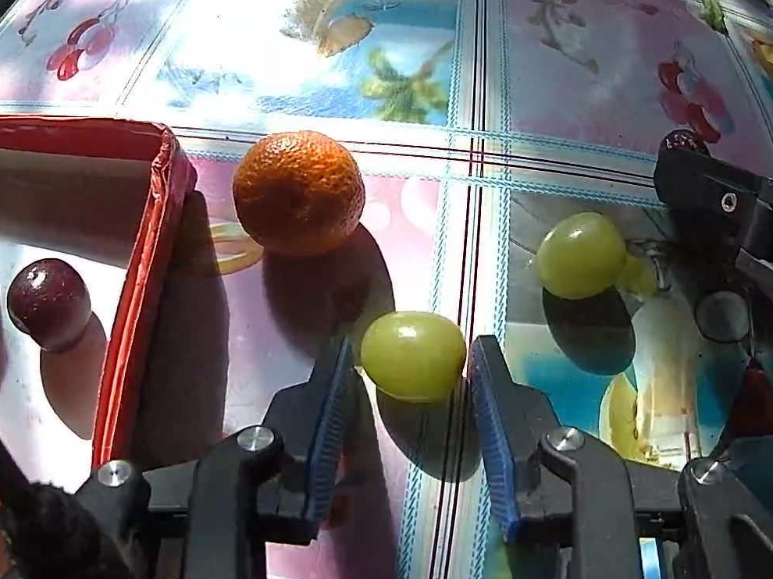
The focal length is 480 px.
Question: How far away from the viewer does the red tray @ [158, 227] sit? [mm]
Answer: 113 mm

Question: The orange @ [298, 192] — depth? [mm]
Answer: 119 mm

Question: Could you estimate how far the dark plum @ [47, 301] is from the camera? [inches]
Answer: 4.2 in

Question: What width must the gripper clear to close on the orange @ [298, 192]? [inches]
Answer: 1.4 in

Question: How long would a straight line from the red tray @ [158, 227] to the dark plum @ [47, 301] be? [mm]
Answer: 43 mm

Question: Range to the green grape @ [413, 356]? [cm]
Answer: 11.2 cm

